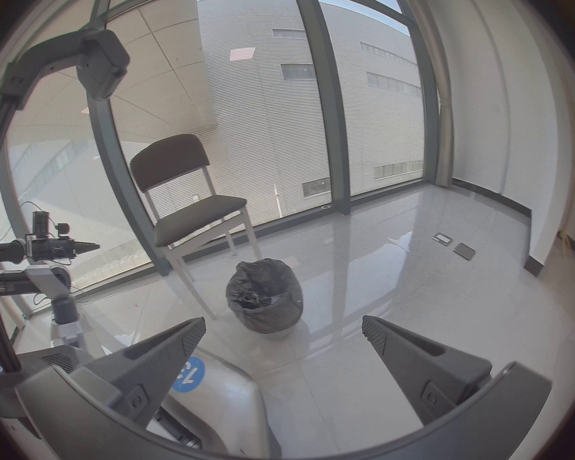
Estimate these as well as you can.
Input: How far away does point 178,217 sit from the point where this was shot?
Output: About 0.630 metres
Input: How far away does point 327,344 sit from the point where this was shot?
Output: About 0.514 metres
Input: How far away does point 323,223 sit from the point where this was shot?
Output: About 1.268 metres
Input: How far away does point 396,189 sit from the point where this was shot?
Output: About 1.562 metres
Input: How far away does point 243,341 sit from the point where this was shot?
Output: About 0.561 metres
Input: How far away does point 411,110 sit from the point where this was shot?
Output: About 1.330 metres
